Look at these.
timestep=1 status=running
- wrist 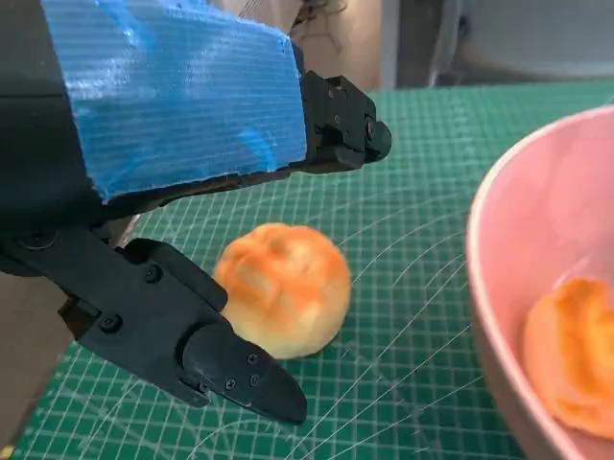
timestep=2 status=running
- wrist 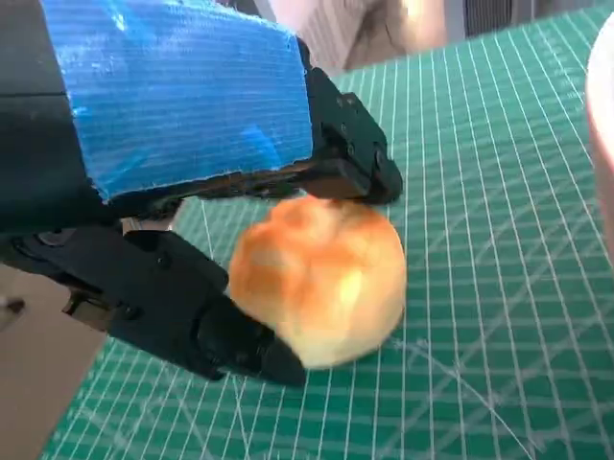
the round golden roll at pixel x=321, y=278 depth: 125 millimeters
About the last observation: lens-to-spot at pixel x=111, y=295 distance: 74 millimeters
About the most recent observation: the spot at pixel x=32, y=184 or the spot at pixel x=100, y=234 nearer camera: the spot at pixel x=32, y=184
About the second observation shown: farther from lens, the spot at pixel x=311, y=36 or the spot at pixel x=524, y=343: the spot at pixel x=311, y=36
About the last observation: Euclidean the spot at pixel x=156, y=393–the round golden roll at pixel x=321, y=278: 109 millimeters
